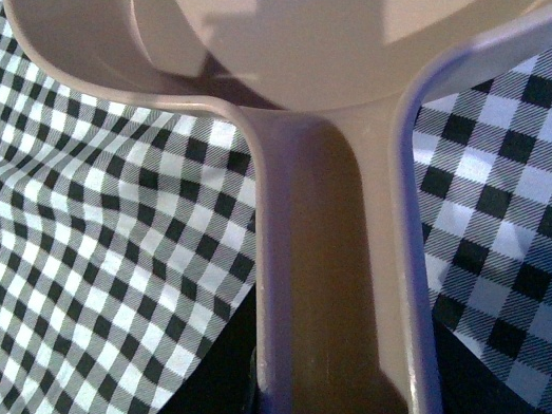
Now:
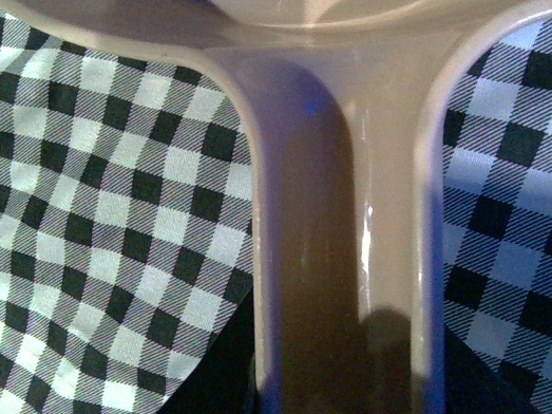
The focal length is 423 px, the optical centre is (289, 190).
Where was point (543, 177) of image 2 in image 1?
out of view
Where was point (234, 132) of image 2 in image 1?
hidden
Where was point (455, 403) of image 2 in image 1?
on the gripper
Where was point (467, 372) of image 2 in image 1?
on the gripper
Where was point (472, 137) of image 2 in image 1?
out of view
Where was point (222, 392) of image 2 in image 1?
on the gripper
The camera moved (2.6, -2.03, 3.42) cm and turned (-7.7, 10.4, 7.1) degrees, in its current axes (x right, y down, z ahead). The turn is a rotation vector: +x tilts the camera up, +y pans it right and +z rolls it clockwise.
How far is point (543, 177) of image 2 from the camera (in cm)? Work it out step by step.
Same point in image 1: out of view, so can't triangulate
Depth ≈ 11.3 cm
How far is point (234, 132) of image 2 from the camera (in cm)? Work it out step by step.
Same point in image 1: hidden, so can't triangulate
Depth ≈ 13.1 cm
